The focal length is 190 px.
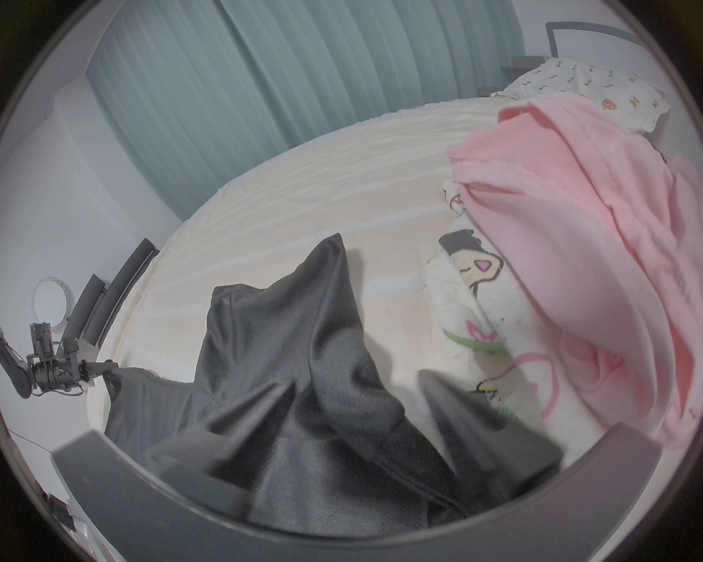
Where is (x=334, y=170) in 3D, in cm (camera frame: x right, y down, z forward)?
(-3.2, -20.8, 32.5)

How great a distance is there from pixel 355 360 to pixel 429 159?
275mm

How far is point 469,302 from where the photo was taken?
6.4 centimetres

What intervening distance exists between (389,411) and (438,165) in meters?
0.263

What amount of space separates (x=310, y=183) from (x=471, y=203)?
0.303m

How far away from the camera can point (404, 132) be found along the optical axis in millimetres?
365

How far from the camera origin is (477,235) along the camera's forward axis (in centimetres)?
8.2

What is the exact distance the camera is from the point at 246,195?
494 mm

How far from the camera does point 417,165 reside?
22.5cm

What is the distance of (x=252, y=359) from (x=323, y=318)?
0.218 ft

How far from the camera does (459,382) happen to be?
0.076 meters

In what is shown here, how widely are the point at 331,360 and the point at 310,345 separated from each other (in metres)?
0.018

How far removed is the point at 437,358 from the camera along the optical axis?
8.9cm

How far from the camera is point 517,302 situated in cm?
5.3

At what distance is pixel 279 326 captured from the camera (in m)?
0.126

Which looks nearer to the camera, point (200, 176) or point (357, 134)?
point (357, 134)

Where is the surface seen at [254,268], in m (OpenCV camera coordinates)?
(-0.111, -0.015, 0.205)

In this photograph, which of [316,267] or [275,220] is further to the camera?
[275,220]

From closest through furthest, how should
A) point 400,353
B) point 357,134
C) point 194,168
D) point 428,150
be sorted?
point 400,353, point 428,150, point 357,134, point 194,168

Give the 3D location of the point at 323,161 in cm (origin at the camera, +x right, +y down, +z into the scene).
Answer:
(-6.6, -28.6, 40.4)

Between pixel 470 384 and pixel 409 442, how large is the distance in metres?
0.037

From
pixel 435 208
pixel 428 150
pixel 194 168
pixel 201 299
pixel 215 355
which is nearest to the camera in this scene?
pixel 215 355

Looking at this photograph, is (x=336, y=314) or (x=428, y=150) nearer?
(x=336, y=314)
